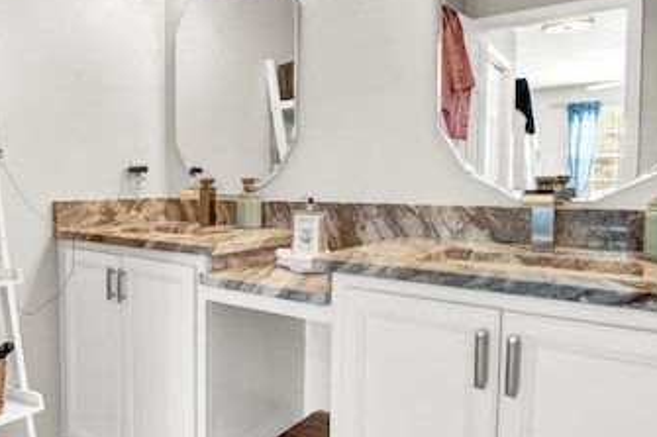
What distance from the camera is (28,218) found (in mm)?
1919

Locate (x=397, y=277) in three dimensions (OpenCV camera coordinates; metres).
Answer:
(0.15, 0.14, 1.34)

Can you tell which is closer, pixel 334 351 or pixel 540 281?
pixel 540 281

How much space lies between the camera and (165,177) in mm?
2582

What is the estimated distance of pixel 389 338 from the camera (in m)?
1.37

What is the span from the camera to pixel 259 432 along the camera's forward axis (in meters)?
1.91

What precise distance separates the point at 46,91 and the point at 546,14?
6.08 feet

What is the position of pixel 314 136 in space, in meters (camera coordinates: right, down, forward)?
(-0.08, -0.34, 2.17)

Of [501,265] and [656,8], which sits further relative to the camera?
[656,8]

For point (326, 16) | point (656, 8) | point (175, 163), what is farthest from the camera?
point (175, 163)

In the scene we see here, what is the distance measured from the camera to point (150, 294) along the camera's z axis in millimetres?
1739

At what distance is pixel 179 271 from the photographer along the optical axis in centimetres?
166

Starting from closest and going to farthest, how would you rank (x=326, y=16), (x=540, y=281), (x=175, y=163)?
(x=540, y=281), (x=326, y=16), (x=175, y=163)

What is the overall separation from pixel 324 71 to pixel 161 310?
1.15m

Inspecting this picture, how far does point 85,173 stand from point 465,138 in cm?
156

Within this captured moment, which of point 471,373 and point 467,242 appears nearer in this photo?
point 471,373

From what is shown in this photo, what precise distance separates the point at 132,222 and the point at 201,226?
0.37 metres

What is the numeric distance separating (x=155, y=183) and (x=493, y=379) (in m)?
1.84

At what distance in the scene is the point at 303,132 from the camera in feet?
7.21

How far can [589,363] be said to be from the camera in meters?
1.20

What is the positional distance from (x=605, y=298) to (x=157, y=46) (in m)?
2.19

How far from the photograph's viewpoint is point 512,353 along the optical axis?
4.10ft

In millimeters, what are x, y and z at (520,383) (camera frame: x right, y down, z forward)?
(391, 353, 1253)
